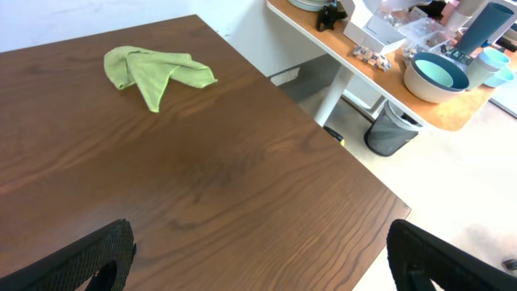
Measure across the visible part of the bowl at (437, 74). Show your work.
Real size ~ 12.6 cm
Edge pixels: (416, 60), (452, 83)
Size in the image = sqrt((452 - 416)**2 + (83 - 60)**2) = 43 px
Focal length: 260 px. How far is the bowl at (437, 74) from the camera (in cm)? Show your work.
Depth = focal length * real size / size in the image = 260 * 12.6 / 43 = 76.2 cm
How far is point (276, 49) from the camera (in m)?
1.29
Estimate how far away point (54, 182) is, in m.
0.42
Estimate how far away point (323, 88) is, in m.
2.12
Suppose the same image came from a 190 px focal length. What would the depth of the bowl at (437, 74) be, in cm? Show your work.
Depth = focal length * real size / size in the image = 190 * 12.6 / 43 = 55.7 cm
